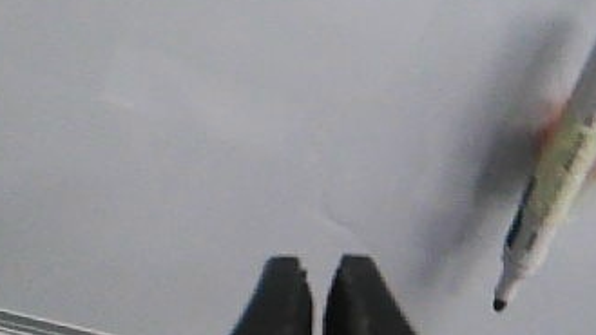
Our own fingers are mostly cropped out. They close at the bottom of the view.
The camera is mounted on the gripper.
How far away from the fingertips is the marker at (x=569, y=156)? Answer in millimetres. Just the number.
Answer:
188
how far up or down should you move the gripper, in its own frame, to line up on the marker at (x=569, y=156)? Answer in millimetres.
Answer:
down 55
